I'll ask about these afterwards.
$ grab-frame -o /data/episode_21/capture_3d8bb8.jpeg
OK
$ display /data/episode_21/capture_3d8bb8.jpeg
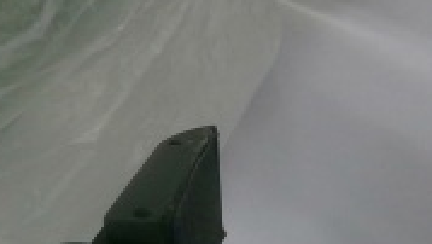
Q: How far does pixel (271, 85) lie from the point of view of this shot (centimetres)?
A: 19.7
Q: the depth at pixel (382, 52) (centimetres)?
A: 18.7
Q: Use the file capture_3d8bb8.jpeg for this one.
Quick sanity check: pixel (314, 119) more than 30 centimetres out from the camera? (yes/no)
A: no
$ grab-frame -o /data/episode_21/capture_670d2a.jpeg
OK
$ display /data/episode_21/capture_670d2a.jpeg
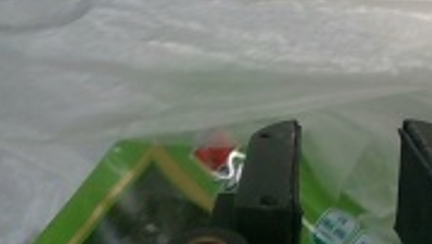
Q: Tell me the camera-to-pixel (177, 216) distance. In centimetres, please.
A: 14.7
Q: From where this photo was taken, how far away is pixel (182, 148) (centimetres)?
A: 14.9
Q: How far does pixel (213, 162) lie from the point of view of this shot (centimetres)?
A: 14.2
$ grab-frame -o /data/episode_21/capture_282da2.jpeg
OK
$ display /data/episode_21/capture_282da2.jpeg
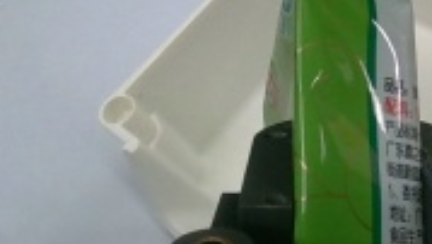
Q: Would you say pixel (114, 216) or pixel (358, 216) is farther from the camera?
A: pixel (114, 216)
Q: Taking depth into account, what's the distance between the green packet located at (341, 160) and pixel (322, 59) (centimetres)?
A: 1.8
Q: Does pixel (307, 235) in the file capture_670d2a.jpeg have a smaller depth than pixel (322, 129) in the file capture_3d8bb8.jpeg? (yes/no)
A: yes
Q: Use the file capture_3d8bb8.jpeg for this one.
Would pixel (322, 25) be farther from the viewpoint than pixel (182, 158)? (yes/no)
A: yes
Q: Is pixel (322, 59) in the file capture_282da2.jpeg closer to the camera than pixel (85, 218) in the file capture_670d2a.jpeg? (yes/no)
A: yes
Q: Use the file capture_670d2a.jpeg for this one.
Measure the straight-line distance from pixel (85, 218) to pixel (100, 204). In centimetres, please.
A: 0.6
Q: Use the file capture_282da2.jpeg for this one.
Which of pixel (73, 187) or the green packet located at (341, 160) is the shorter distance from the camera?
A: green packet located at (341, 160)
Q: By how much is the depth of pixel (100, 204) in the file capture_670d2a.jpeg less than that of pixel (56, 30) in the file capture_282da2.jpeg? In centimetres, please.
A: 29.7
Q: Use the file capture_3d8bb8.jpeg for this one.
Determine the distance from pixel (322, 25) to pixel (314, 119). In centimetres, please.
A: 4.2
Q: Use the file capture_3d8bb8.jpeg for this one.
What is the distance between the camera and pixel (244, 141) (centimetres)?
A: 18.9
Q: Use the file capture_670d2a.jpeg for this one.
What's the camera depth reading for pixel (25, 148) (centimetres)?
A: 18.8
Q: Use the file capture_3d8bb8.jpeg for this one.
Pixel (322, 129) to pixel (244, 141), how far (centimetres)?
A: 2.8
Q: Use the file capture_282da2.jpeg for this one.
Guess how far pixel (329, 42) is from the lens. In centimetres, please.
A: 8.8
